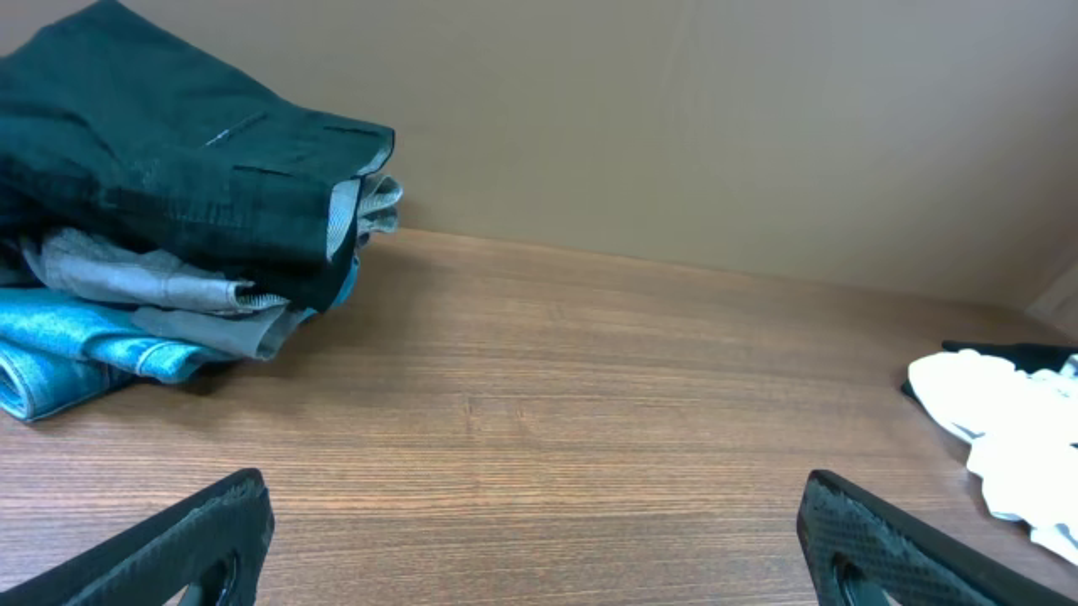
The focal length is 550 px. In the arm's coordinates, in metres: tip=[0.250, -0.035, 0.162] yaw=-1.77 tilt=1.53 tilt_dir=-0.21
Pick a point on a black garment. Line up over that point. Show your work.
Black garment: pixel (159, 150)
Where the gripper would land: below the image
Gap right in the image ≈ -0.198 m
Gap up in the image ≈ 0.223 m
Image right, in the arm's axes = (cos(yaw), sin(yaw)) = (cos(-1.77), sin(-1.77)) = (-0.198, -0.980)
Image up, in the arm's axes = (-sin(yaw), cos(yaw)) = (0.980, -0.198)
Move = gap right × image right + gap up × image up = -0.198 × (-0.198, -0.980) + 0.223 × (0.980, -0.198) = (0.258, 0.150) m
New position = tip + move = (0.250, -0.035) + (0.258, 0.150) = (0.508, 0.115) m
Distance to move = √(0.258² + 0.150²) = 0.298 m
Lined up to begin with (within 0.02 m)? 0.298 ≥ 0.02, so no
